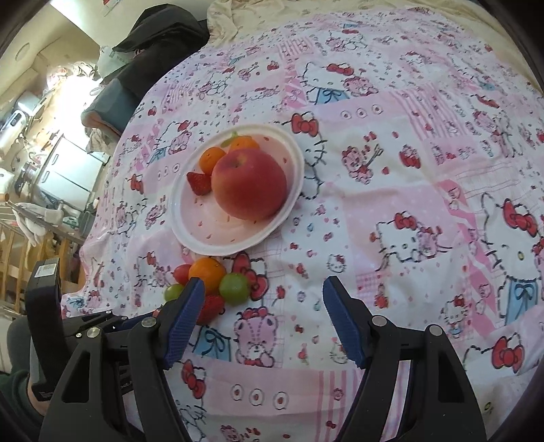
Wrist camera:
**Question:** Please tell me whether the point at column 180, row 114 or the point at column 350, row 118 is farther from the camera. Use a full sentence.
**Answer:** Out of the point at column 180, row 114 and the point at column 350, row 118, the one further from the camera is the point at column 180, row 114.

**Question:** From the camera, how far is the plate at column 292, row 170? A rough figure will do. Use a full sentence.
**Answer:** Looking through the camera, the plate at column 292, row 170 is about 24 cm away.

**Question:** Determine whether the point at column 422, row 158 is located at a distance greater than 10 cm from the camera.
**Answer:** yes

